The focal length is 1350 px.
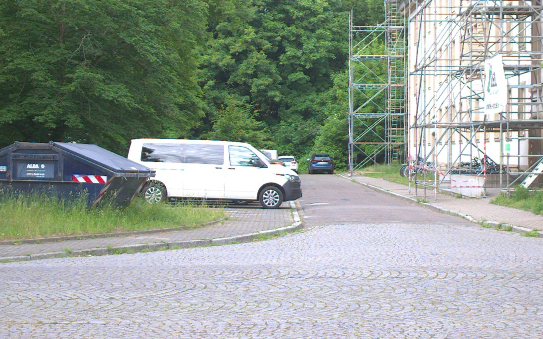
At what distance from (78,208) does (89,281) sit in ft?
33.0

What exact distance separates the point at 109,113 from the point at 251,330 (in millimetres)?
45139

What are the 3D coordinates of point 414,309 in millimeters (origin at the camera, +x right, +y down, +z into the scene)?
(1387, 1350, 12999)

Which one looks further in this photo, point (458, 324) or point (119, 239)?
point (119, 239)

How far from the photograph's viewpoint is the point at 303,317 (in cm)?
1223

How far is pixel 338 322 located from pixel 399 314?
0.88 meters

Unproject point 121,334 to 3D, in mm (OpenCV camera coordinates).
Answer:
(-1225, 1347, 11043)

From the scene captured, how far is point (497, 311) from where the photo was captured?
1276cm

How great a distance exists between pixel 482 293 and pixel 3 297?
502 centimetres

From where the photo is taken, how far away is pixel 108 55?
57963 millimetres

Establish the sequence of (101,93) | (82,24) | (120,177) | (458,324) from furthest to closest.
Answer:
1. (101,93)
2. (82,24)
3. (120,177)
4. (458,324)

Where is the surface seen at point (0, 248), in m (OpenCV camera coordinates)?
(-4.38, 1.26, 21.91)

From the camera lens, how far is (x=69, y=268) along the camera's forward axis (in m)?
17.1

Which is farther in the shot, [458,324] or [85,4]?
[85,4]

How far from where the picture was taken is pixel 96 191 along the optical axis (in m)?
25.6

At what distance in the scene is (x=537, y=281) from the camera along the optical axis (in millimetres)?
15528

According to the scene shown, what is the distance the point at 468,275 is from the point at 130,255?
608 centimetres

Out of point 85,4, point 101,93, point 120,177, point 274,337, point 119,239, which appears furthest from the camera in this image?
point 85,4

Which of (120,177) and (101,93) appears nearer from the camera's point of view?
(120,177)

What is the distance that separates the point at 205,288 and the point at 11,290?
2.08m

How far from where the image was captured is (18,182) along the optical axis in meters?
26.3

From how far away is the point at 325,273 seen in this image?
16317 mm

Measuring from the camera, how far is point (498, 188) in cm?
4290
